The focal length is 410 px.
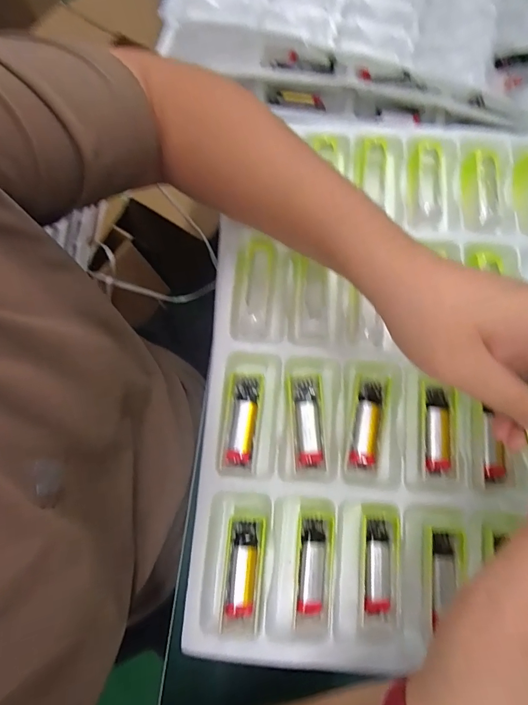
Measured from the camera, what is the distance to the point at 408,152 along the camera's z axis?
0.39 meters

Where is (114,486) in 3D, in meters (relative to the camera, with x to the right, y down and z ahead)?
(-0.114, 0.104, 0.323)

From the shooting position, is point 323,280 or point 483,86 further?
point 483,86

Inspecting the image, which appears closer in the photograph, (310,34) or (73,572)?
(73,572)

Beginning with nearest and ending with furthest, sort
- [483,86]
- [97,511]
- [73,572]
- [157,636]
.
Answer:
1. [73,572]
2. [97,511]
3. [483,86]
4. [157,636]

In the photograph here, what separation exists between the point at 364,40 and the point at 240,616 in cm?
58.2

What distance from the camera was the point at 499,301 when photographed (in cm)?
20.5

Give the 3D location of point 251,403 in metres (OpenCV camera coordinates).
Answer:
(-0.009, 0.043, 0.337)

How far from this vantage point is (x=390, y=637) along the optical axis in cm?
28.8

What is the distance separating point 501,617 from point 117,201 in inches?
35.89

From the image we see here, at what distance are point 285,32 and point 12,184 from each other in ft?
1.23

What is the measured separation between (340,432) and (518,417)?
0.446ft

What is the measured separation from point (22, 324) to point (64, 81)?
14.5 centimetres

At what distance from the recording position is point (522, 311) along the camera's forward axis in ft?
0.66

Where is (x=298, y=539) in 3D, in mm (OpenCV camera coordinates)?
(27, 142, 305)

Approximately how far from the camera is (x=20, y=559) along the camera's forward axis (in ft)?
0.74

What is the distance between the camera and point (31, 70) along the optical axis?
0.807 feet

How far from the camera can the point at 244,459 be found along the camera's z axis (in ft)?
1.07

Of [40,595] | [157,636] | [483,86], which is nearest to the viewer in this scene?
[40,595]

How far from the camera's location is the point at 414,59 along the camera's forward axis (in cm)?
45.9

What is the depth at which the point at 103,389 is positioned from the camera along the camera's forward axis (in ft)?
1.05

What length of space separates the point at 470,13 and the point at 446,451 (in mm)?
513

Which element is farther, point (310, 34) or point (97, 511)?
point (310, 34)
